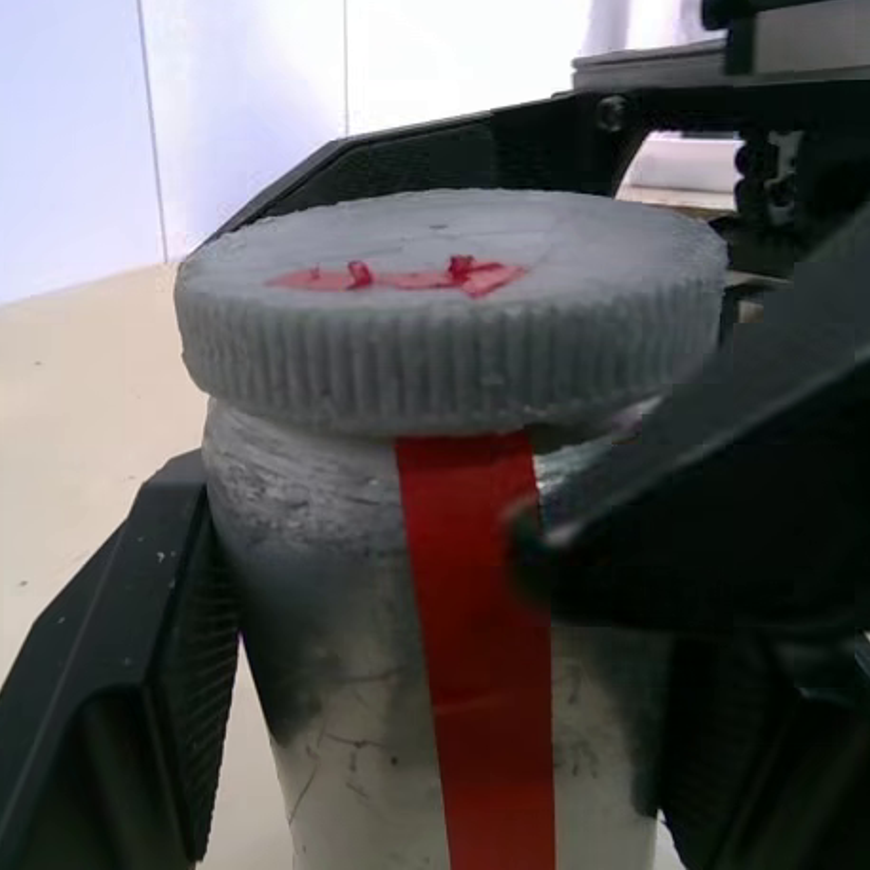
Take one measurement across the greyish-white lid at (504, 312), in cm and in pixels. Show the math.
Real span ≈ 4.5 cm
Edge pixels: (177, 312), (718, 312)
Apparent span = 718 − 177 = 541 px
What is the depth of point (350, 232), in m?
0.075
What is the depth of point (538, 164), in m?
0.107
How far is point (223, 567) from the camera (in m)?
0.074
